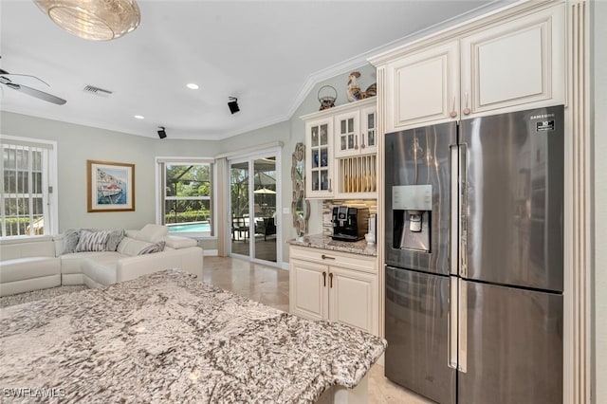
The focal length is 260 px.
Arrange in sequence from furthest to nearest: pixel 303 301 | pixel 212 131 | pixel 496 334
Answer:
pixel 212 131
pixel 303 301
pixel 496 334

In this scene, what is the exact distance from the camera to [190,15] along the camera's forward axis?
219 centimetres

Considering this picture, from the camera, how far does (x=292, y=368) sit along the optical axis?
0.64 m

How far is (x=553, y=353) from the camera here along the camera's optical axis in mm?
1388

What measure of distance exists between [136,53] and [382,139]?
2.70 metres

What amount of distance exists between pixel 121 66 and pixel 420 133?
332cm

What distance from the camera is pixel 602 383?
1.32 m

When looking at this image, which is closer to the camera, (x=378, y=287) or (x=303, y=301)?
(x=378, y=287)

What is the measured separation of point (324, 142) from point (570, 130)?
200cm

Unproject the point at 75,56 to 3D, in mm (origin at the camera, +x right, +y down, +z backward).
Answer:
(-2437, -1556, -2771)

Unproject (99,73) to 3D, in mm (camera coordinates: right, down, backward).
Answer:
(-2465, -1550, -3129)

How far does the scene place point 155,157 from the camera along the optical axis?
19.5 ft

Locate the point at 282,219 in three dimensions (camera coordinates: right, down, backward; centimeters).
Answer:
(-40, 33, -488)

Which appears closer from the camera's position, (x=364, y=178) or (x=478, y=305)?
(x=478, y=305)

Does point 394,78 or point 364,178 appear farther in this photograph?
point 364,178

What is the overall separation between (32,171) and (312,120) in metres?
4.93

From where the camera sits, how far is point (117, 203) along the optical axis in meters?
5.37

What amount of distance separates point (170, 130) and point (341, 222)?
4.78 meters

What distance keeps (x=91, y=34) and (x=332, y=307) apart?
266 centimetres

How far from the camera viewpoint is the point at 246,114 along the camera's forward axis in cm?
473

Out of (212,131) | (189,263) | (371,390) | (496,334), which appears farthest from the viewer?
(212,131)

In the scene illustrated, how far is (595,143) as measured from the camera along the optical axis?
4.44ft

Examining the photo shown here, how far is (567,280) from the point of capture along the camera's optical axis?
1373 mm
